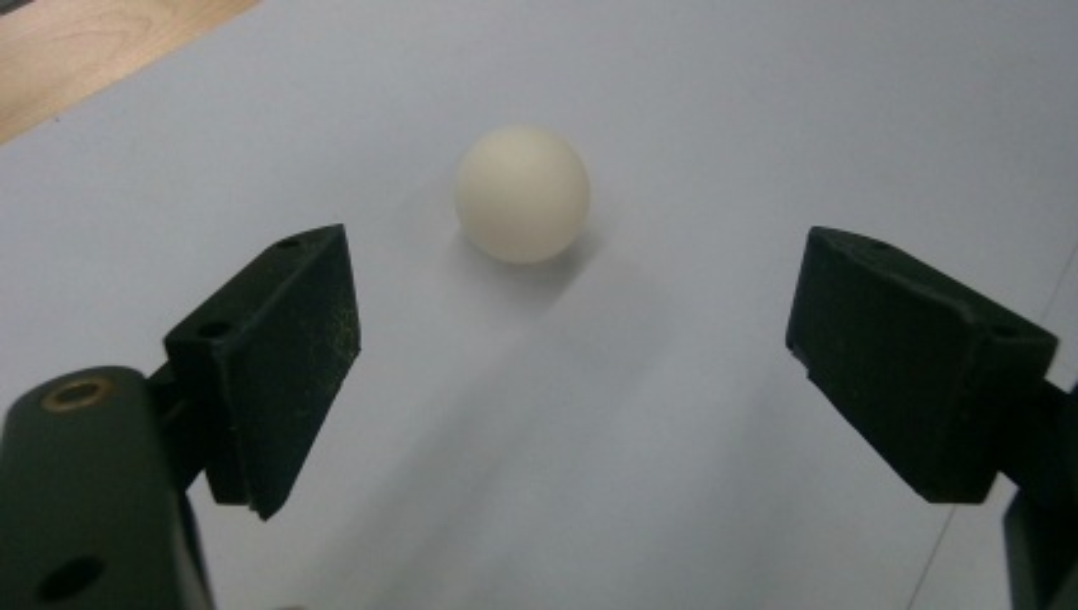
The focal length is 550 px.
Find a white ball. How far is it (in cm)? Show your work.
Pixel: (522, 174)
Endpoints: (522, 125), (522, 263)
Size in pixels = 263 − 125 = 138 px
Real size ≈ 3.8 cm
Depth = focal length × real size ÷ size in pixels = 550 × 3.8 ÷ 138 = 15.1 cm
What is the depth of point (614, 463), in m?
0.149
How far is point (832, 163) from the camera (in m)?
0.203
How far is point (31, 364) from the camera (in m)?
0.152
